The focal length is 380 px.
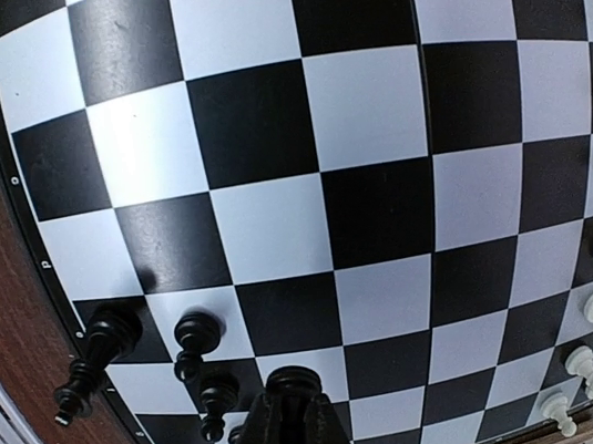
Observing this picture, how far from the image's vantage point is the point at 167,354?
12.8cm

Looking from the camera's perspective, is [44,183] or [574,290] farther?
[574,290]

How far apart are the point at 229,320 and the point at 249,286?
0.63 inches

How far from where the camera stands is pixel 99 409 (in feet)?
0.55

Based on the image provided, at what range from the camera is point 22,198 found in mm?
103

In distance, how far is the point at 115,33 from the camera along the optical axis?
86mm

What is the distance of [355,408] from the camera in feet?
0.47

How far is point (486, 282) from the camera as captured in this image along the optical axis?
120 mm

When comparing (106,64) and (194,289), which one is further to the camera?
(194,289)

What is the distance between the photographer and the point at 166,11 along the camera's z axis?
8.5cm

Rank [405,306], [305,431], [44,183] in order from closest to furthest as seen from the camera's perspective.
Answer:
[305,431]
[44,183]
[405,306]

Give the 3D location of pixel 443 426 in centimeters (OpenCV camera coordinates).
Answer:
(7.1, 9.8, 15.3)

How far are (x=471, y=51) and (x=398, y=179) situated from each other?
0.142 ft

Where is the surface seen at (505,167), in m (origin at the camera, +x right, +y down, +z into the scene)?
(0.065, -0.016, 0.104)

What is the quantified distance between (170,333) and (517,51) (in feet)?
0.48

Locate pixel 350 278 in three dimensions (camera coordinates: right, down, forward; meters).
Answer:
(0.017, 0.018, 0.117)

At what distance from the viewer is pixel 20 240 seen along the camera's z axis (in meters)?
0.11

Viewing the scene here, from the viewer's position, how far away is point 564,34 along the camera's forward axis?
87 millimetres

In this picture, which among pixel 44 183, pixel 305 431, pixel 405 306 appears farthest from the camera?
pixel 405 306

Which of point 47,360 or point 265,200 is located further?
point 47,360

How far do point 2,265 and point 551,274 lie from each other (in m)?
0.23

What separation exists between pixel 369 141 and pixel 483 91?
0.124 ft

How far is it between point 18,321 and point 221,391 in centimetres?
10.9
